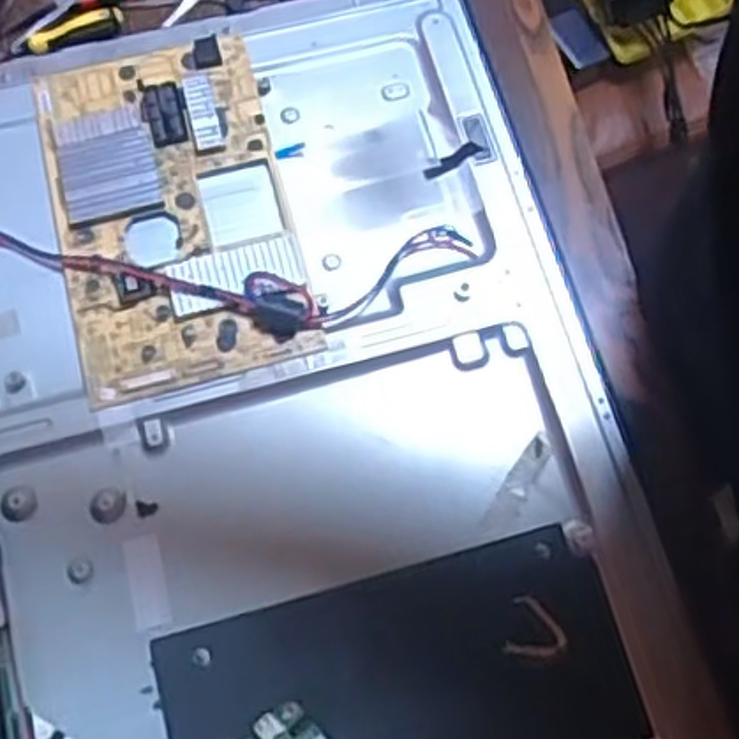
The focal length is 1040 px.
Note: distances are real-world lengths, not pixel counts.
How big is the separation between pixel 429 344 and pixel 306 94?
0.714ft

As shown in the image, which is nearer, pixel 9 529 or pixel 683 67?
pixel 9 529

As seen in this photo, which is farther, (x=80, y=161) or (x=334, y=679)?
(x=80, y=161)

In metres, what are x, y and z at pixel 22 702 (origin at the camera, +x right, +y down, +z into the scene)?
(-0.211, 0.202, 0.655)

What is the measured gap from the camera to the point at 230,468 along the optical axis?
27.71 inches

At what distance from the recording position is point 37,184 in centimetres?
75.8

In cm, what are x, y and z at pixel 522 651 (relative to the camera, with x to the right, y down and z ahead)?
(9.6, 17.5, 66.4)

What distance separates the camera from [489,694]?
66.1 centimetres

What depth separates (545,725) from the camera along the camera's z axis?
2.157ft

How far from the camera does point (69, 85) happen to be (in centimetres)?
77.6

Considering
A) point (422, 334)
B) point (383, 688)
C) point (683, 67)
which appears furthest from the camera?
point (683, 67)

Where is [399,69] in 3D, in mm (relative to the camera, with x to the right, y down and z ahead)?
(23, -231, 783)

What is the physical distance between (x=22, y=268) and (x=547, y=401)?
38.2 cm

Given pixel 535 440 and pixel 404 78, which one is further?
pixel 404 78

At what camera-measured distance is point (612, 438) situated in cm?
71.1

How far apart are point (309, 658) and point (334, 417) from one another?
0.156m

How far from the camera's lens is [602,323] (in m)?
0.745

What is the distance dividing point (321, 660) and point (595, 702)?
0.562ft

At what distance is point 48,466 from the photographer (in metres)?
0.702

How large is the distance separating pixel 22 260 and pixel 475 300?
0.324 m

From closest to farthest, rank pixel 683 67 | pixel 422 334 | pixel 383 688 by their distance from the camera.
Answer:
pixel 383 688 → pixel 422 334 → pixel 683 67

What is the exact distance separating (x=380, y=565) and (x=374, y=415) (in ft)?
0.326

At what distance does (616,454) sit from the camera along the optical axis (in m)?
0.708
